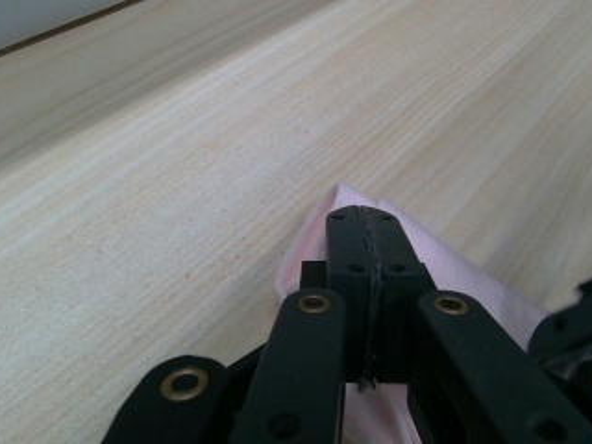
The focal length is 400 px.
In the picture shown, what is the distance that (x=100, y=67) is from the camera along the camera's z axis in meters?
0.149

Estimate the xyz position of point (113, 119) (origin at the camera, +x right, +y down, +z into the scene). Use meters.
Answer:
(-0.062, -0.035, 0.141)

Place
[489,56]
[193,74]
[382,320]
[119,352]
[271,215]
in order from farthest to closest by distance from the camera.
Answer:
[489,56], [193,74], [271,215], [119,352], [382,320]

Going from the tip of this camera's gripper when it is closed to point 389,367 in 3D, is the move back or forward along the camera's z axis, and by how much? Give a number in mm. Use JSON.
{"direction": "back", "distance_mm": 33}

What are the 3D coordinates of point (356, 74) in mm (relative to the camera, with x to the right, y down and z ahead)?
(25, -60, 164)

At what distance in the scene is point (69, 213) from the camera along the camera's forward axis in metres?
0.125

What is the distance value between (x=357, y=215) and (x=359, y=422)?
5.0 centimetres

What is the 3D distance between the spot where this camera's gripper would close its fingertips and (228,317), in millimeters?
42

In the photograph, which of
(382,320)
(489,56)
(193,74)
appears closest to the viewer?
(382,320)

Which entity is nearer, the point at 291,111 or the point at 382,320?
the point at 382,320

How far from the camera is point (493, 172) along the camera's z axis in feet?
0.497

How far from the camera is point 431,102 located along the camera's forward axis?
0.163 metres

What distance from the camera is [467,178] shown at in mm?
149

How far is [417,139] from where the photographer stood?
6.04 inches

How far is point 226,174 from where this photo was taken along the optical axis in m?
0.137

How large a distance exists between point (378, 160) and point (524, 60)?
10.1 cm

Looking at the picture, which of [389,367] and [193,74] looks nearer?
[389,367]

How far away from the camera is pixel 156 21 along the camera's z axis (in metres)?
0.162

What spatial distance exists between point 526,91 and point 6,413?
0.707 feet

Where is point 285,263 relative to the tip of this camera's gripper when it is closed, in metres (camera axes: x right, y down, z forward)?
(-0.021, 0.005, 0.013)

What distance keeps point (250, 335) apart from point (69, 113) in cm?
9.6

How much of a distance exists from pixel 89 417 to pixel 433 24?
0.200m

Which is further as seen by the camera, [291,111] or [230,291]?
[291,111]

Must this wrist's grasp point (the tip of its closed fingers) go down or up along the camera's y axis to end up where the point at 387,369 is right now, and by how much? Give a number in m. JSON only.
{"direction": "down", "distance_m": 0.022}

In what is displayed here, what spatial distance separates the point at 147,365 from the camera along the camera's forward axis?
0.109 meters

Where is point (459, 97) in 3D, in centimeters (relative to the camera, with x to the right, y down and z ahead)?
(7.0, -5.3, 16.6)

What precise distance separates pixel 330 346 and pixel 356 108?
0.382 feet
